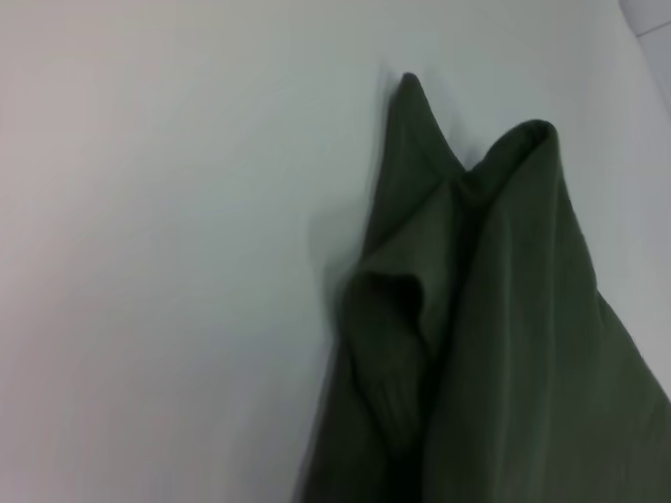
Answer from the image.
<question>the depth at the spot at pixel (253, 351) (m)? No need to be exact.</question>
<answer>Approx. 0.19 m</answer>
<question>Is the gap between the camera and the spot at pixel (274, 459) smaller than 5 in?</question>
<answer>No</answer>
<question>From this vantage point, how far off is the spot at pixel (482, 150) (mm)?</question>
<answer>Approx. 365 mm</answer>
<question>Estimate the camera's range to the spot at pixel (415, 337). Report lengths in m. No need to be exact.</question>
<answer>Approx. 0.24 m</answer>
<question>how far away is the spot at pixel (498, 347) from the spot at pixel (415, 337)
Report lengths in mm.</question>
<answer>Approx. 37 mm</answer>
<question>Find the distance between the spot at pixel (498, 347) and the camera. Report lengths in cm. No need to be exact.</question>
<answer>Approx. 25 cm</answer>
